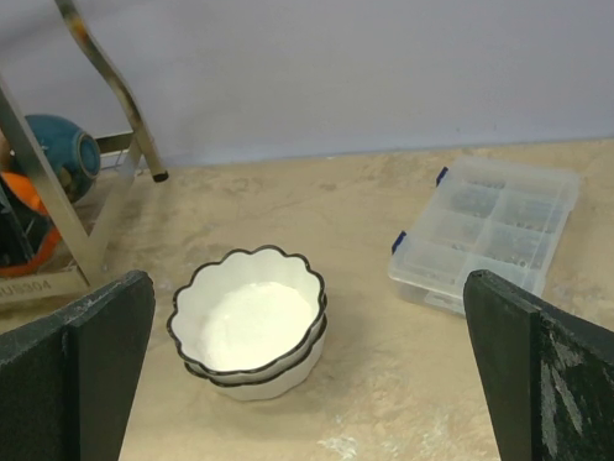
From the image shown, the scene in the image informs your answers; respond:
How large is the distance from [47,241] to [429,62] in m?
0.494

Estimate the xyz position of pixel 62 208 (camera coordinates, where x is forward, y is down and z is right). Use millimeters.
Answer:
(497, -21, -226)

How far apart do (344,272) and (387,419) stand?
0.176 metres

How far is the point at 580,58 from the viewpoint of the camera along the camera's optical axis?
641 mm

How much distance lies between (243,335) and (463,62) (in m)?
0.435

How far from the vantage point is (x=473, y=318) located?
14.4 cm

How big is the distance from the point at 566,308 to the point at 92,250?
45.7 cm

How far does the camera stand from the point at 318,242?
2.032 feet

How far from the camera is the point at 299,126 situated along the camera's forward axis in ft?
2.502

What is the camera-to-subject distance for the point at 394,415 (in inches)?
17.36

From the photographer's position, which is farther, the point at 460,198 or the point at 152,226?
the point at 152,226

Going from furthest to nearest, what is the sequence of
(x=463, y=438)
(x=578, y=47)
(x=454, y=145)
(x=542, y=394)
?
(x=454, y=145)
(x=578, y=47)
(x=463, y=438)
(x=542, y=394)

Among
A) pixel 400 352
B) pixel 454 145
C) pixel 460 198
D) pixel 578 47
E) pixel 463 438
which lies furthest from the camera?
pixel 454 145

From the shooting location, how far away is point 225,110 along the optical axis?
0.766 m

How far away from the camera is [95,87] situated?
775 mm

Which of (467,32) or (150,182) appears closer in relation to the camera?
(467,32)

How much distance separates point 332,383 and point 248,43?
17.69 inches

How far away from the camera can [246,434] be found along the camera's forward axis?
1.486ft

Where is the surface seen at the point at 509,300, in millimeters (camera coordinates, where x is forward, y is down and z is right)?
(118, 16, 45)

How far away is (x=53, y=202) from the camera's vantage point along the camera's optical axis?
49.2 centimetres

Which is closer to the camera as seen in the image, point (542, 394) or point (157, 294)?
point (542, 394)

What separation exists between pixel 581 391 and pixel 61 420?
0.090m

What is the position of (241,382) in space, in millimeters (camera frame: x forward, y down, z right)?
(438, 123, -53)
